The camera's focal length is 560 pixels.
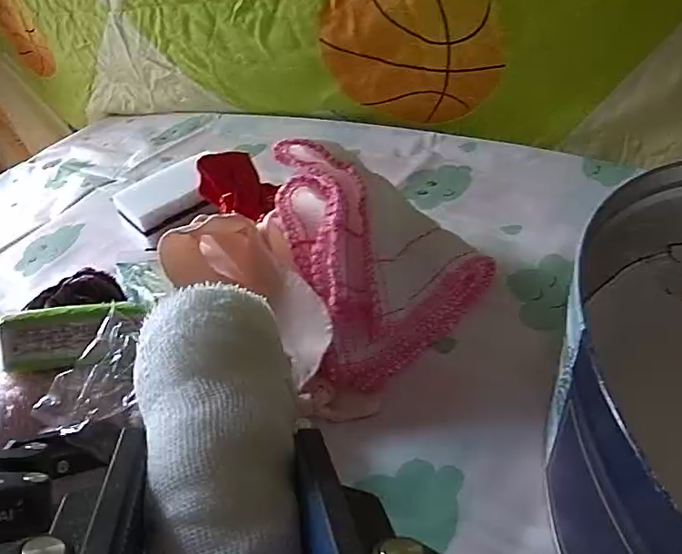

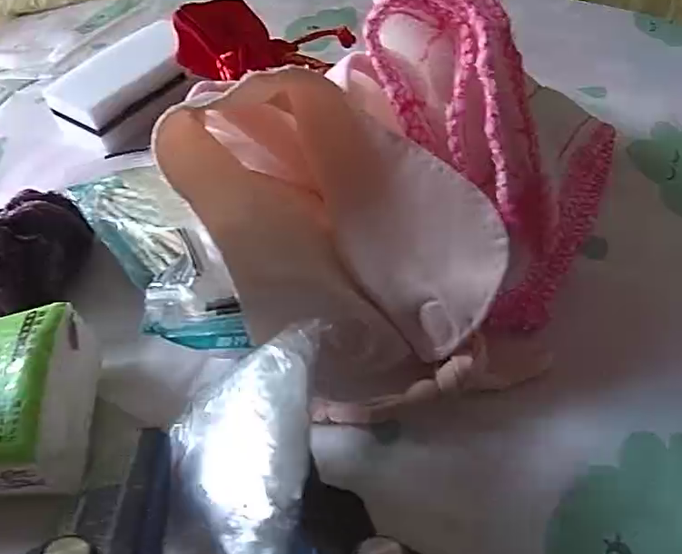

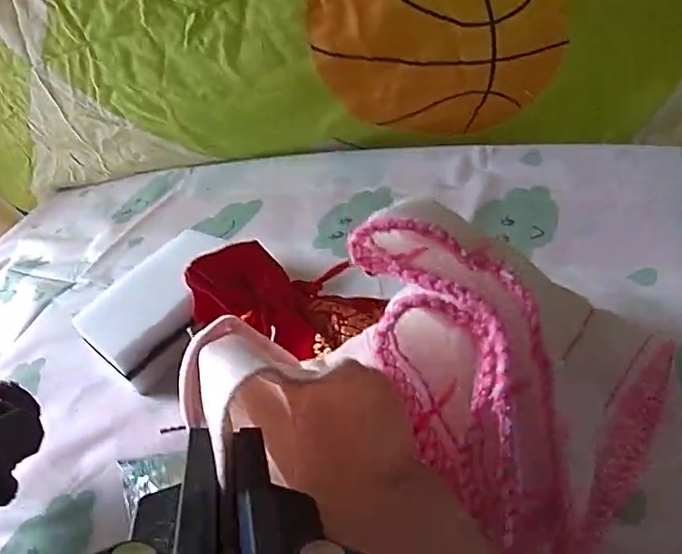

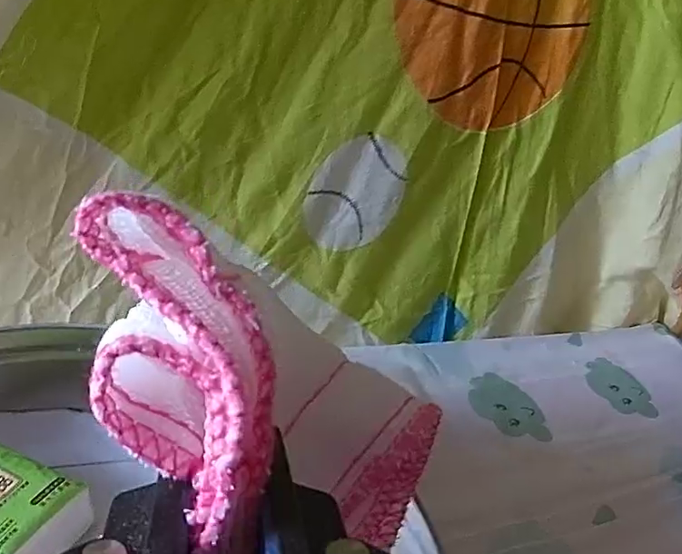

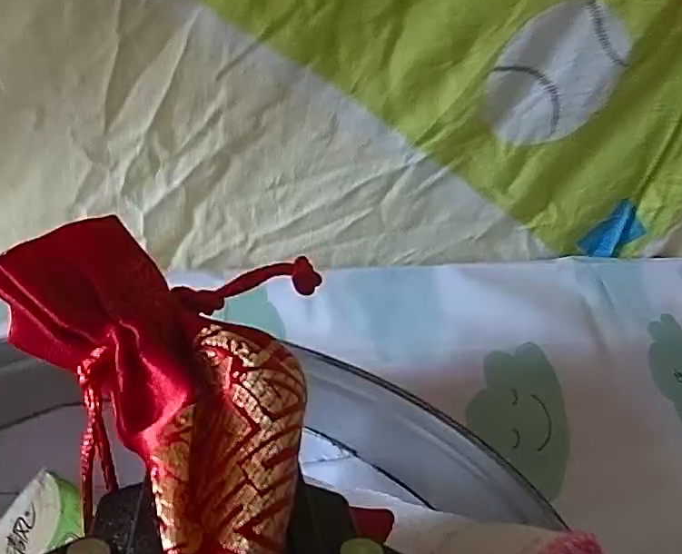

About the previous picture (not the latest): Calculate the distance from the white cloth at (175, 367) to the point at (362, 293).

about 0.270 m

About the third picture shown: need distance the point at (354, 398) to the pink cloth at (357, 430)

about 0.007 m

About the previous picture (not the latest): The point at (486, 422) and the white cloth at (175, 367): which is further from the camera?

the point at (486, 422)

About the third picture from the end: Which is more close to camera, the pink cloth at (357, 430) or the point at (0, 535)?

the pink cloth at (357, 430)

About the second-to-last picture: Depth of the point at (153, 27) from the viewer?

about 0.262 m

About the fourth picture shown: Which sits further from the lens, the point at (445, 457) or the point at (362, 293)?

the point at (362, 293)

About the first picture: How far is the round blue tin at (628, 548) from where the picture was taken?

about 0.120 m

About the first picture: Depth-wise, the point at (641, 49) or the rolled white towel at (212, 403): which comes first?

the rolled white towel at (212, 403)

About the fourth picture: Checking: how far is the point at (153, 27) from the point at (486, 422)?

about 0.279 m

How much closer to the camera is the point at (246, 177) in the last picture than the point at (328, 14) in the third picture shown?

0.053 m

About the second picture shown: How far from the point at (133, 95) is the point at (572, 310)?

about 0.208 m

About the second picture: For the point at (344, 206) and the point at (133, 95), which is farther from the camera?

the point at (133, 95)

